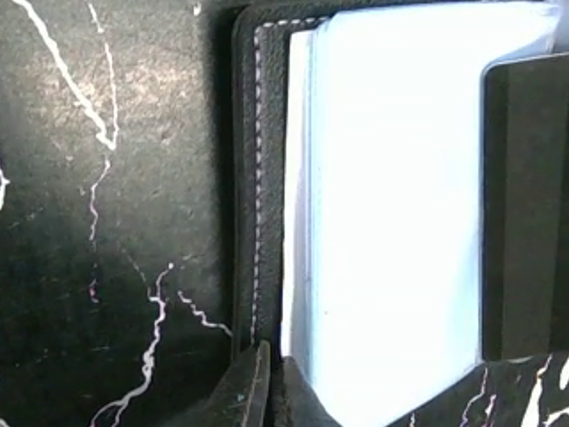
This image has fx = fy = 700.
the point at (308,248) depth from viewpoint: 0.138 m
camera depth of the point at (329,36): 0.124 m
deeper object, the point at (38,283) vs the point at (381,301): The point at (381,301)
